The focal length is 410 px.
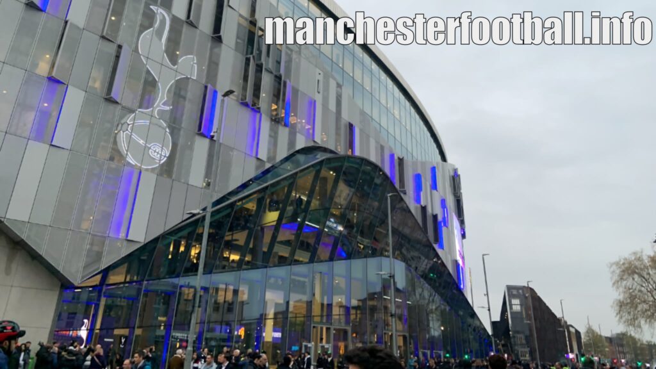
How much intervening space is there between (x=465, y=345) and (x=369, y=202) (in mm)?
26968

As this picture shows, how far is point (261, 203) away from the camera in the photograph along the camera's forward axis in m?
25.9

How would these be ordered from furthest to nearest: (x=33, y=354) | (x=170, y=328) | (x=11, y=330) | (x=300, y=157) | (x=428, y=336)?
(x=428, y=336) > (x=300, y=157) > (x=170, y=328) > (x=33, y=354) > (x=11, y=330)

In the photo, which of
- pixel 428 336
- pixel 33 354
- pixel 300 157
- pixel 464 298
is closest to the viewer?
pixel 33 354

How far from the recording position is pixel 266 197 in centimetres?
2617

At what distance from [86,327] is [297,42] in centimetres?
2186

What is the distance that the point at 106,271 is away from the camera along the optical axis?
62.1 feet

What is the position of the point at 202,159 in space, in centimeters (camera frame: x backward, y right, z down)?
(-2270, -686, -139)

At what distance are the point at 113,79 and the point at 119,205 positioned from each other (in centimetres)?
613

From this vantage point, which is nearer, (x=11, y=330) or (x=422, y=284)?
(x=11, y=330)

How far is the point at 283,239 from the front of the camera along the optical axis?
92.1 ft

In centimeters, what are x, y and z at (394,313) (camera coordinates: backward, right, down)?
(-2769, 443, 863)

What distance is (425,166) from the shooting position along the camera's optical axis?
166ft

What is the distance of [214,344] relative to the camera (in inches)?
914

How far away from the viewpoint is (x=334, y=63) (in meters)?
36.1

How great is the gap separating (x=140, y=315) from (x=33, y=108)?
10.7 metres

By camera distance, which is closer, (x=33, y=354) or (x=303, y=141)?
(x=33, y=354)

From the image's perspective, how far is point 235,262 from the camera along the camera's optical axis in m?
25.3

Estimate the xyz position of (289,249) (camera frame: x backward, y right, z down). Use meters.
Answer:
(-28.48, -2.66, 4.47)

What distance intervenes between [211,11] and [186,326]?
718 inches

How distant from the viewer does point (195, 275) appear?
75.1ft

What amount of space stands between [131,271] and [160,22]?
43.4ft

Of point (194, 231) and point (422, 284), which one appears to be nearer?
point (194, 231)
